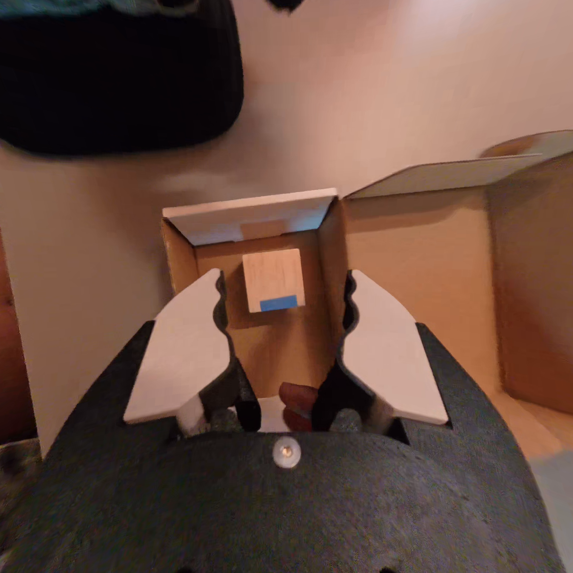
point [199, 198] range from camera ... 19 cm
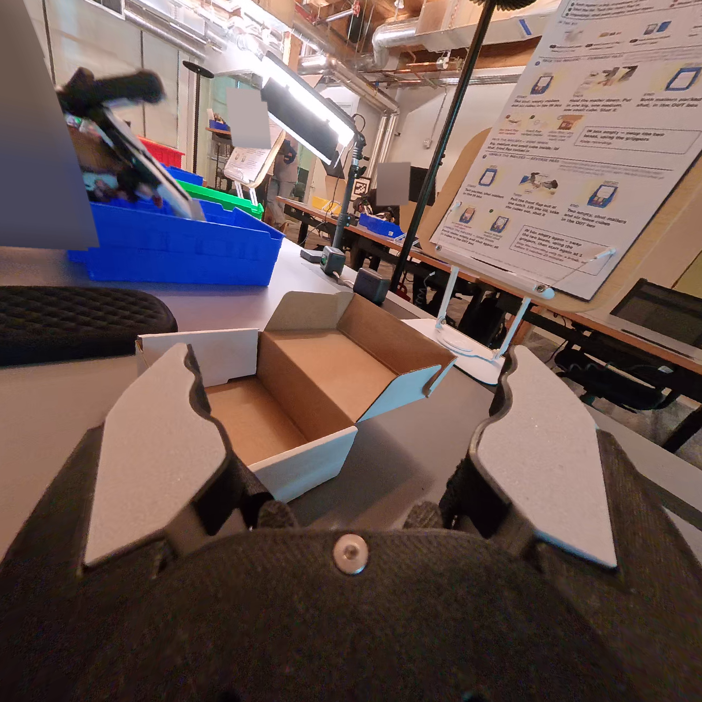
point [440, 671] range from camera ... 4 cm
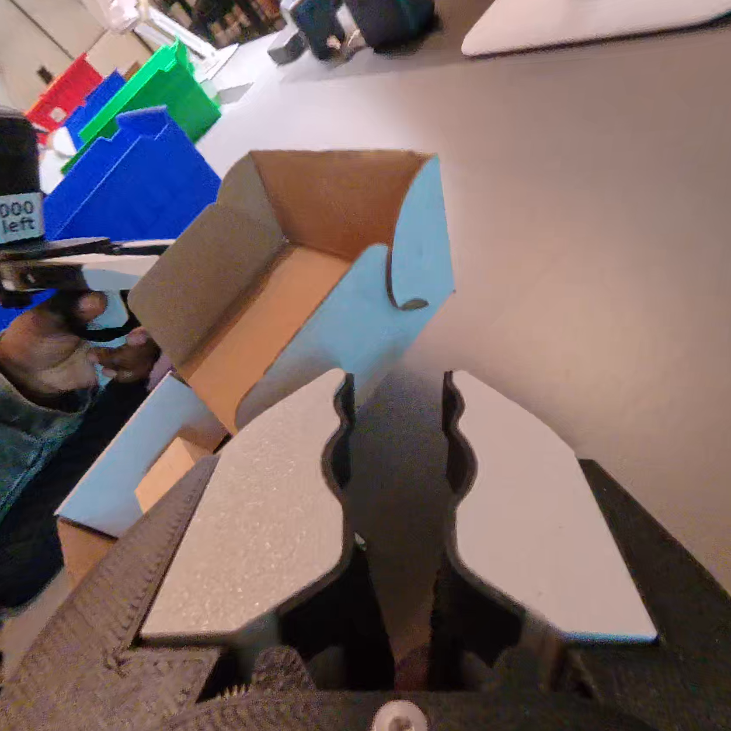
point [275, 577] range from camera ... 7 cm
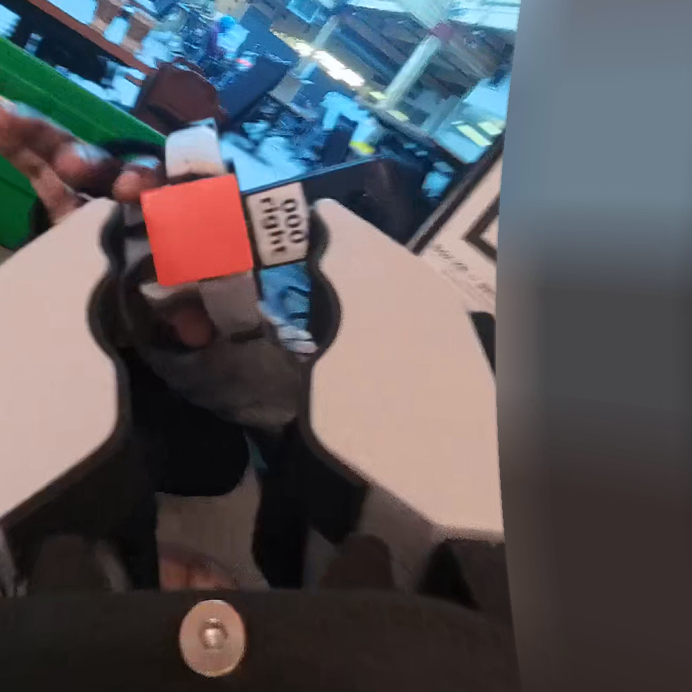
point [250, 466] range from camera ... 40 cm
